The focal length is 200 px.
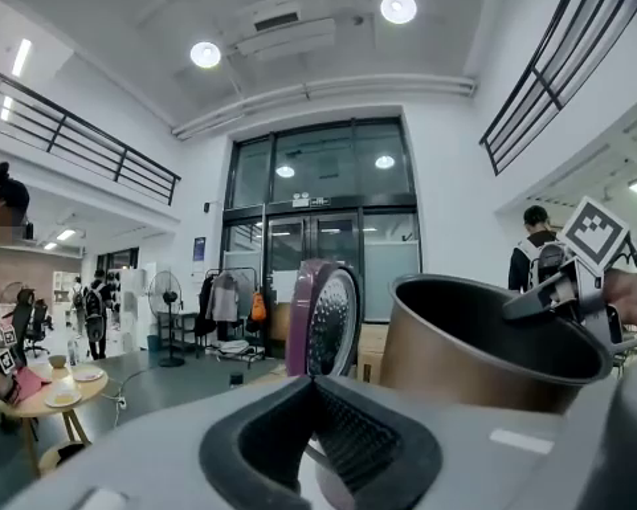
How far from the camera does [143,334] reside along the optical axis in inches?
112.49

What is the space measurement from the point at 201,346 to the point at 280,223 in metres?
2.674

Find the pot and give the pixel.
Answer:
[484,339]

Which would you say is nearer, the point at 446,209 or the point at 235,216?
the point at 446,209

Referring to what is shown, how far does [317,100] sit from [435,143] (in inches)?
90.63

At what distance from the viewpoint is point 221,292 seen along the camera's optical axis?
2996mm

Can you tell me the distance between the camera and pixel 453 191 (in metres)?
2.740

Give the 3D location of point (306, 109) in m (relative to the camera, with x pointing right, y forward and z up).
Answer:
(-0.204, 3.507, 2.842)

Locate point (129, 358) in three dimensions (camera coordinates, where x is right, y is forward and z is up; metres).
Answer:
(-3.163, 2.253, -1.633)

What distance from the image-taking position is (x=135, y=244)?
404.1 centimetres

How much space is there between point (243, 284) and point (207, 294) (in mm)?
632

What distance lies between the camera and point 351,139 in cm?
365.1

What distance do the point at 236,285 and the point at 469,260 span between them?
3.673 meters

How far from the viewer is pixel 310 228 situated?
3.370 metres

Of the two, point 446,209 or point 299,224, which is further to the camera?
point 299,224

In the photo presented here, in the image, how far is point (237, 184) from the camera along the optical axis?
13.273ft

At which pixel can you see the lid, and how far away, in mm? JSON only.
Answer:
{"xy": [331, 321], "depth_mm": 361}

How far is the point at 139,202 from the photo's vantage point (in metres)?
2.725

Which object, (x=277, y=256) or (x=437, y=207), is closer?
(x=437, y=207)
